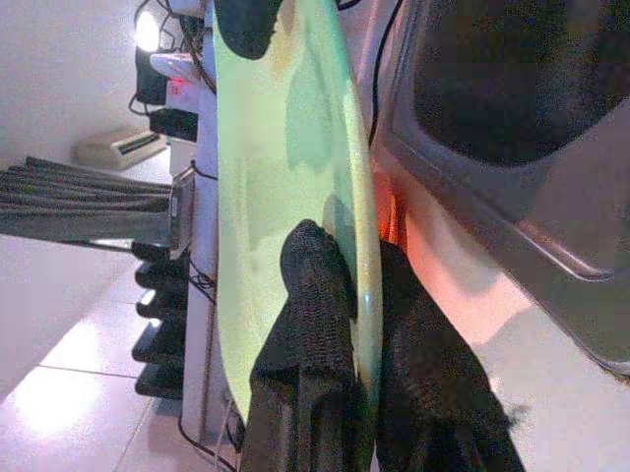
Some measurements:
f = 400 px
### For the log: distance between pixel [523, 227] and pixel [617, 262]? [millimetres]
approx 51 mm

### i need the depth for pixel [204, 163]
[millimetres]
The depth is 543 mm.

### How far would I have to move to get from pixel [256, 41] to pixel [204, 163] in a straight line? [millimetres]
Just about 449 mm.

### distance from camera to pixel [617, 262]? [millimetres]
117 mm, roughly.

